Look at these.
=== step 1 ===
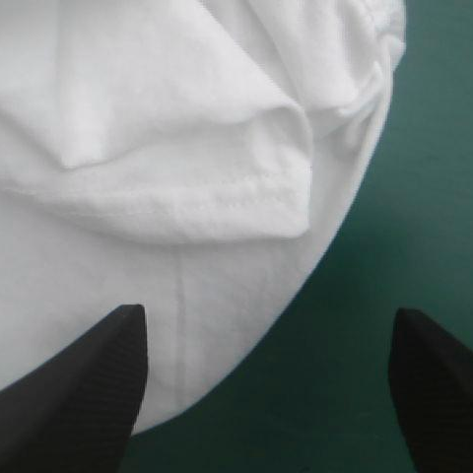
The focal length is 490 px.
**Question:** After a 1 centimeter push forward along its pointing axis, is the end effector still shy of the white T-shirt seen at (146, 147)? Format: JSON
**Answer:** {"answer": true}

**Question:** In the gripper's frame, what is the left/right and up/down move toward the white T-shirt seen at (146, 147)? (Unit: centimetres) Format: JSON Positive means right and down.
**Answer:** {"right_cm": -3, "down_cm": -4}

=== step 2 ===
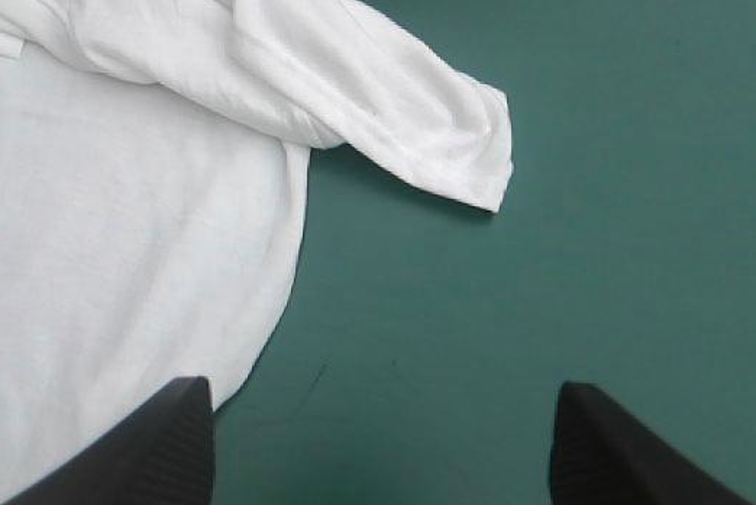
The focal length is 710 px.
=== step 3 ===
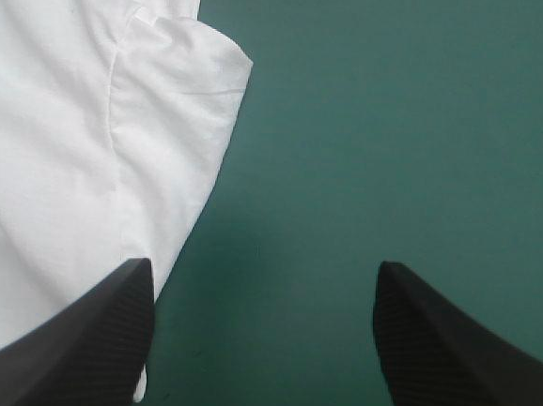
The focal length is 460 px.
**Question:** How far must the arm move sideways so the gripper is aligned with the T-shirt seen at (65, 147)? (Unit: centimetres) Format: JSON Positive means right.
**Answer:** {"right_cm": -12}

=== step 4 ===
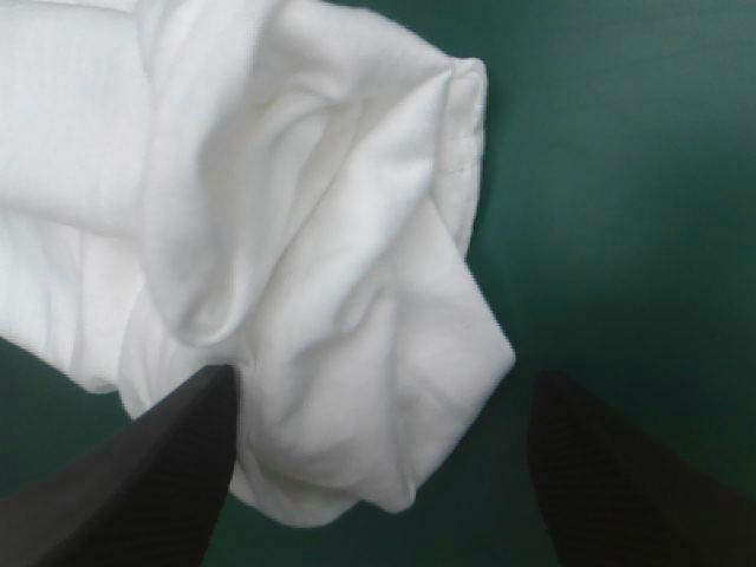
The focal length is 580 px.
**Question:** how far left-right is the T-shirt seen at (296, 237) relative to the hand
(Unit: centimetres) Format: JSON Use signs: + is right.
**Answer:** {"right_cm": -2}

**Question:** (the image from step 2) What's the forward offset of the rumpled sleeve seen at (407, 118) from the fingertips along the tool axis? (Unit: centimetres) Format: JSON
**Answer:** {"answer_cm": 27}

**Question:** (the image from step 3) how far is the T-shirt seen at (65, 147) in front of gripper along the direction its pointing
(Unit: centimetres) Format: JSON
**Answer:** {"answer_cm": 16}

